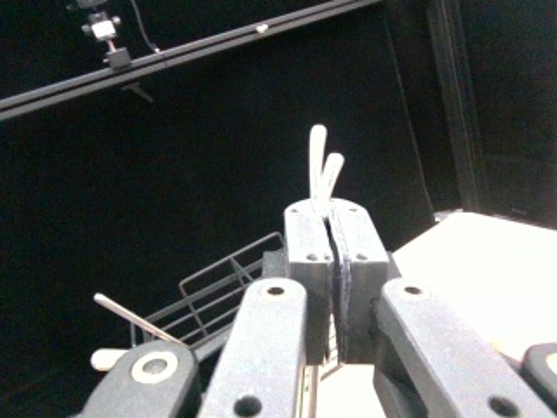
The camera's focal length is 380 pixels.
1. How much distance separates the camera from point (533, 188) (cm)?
Approx. 126.6 centimeters
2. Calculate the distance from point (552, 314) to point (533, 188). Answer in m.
Approx. 1.109 meters
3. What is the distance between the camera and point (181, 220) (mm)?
Approx. 1133 millimeters
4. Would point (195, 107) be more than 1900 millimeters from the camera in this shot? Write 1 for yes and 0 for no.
0
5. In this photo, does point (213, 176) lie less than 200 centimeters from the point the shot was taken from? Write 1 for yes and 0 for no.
1
